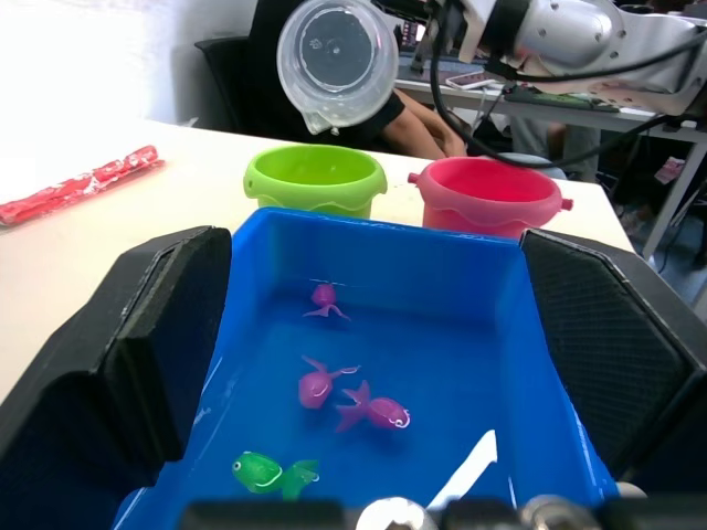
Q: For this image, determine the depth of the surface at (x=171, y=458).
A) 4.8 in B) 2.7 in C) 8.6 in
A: B
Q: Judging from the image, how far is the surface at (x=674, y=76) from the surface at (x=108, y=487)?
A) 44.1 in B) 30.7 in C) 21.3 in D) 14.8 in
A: D
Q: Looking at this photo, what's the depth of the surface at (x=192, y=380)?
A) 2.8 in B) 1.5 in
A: A
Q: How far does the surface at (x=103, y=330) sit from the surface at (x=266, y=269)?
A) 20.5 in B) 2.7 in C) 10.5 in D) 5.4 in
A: C
